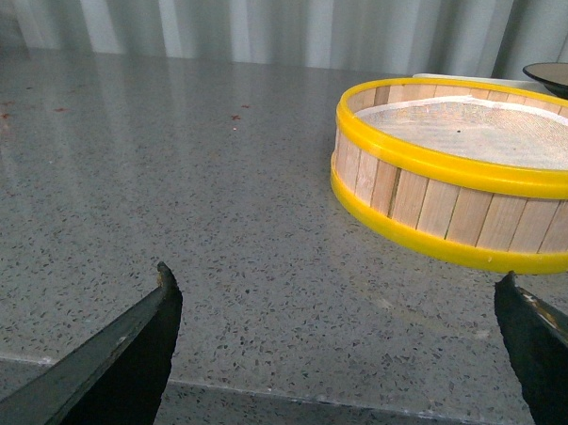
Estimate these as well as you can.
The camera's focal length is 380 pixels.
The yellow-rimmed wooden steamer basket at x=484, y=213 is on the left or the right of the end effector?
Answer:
Confirmed: right.
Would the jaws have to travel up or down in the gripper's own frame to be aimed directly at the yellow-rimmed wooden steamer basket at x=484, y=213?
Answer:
It's down.
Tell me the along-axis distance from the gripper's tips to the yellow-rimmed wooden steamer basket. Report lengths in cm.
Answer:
10.5 cm more.
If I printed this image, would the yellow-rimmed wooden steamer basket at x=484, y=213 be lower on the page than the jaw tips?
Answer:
No.
